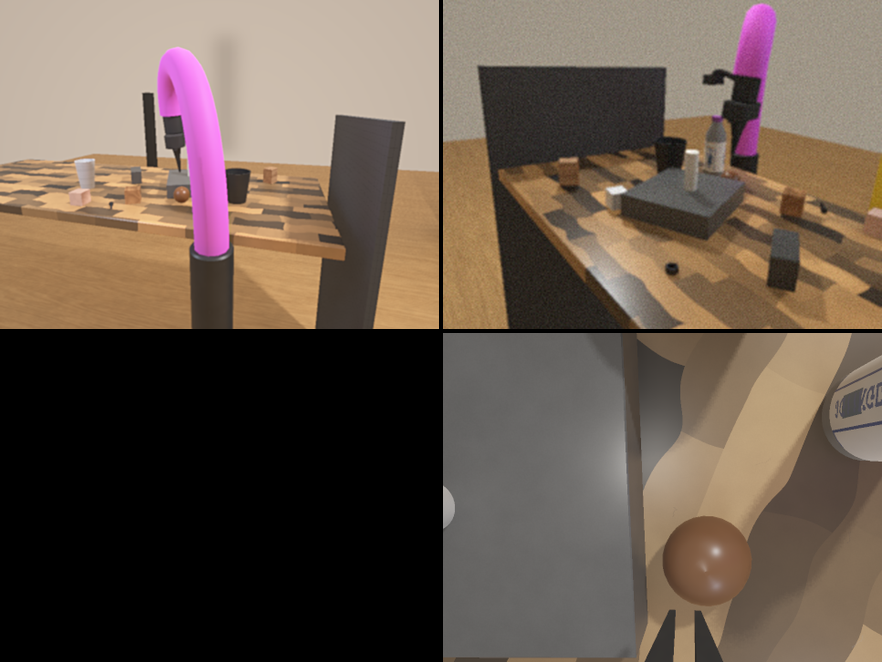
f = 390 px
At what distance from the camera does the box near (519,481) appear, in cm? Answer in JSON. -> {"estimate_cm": 20.8}
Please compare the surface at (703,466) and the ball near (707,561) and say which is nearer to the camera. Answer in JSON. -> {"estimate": "ball near (707,561)"}
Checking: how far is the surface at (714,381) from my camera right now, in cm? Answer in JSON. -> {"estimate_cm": 23.8}
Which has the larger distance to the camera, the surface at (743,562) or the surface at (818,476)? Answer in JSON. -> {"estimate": "surface at (818,476)"}
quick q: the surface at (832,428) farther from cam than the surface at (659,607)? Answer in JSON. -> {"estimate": false}
